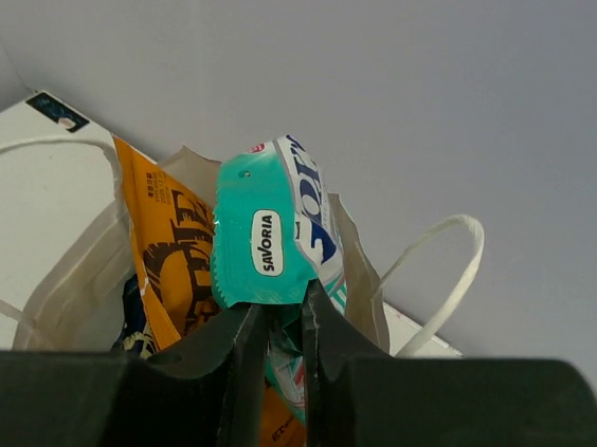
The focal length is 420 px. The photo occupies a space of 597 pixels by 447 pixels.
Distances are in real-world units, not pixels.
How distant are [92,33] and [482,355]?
59.9 cm

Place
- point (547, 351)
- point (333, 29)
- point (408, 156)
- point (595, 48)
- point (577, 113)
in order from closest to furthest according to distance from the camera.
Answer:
point (595, 48)
point (577, 113)
point (333, 29)
point (408, 156)
point (547, 351)

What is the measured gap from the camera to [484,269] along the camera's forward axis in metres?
0.389

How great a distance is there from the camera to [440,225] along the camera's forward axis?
371 mm

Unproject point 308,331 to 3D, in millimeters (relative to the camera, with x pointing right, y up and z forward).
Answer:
(2, -24, 92)

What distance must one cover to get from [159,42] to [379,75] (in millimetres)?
258

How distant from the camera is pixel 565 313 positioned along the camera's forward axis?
1.191ft

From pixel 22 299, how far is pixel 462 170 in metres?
0.486

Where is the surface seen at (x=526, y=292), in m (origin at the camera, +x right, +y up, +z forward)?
(0.210, -0.063, 0.374)

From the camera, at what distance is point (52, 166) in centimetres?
59.0

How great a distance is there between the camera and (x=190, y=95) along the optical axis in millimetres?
480

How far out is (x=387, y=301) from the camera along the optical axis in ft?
1.707

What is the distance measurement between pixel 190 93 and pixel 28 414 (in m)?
0.486

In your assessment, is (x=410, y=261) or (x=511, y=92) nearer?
(x=511, y=92)

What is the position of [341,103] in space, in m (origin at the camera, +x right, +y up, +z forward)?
(0.037, 0.104, 0.362)

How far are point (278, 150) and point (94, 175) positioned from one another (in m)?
0.519

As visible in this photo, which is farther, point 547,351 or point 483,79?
point 547,351

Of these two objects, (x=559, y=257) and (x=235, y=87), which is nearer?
(x=559, y=257)

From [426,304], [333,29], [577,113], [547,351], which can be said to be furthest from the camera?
[426,304]

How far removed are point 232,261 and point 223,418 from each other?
0.061 meters

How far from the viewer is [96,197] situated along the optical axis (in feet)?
1.859

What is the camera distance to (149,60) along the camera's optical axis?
0.479m

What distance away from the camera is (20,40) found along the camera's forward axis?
1.977 ft
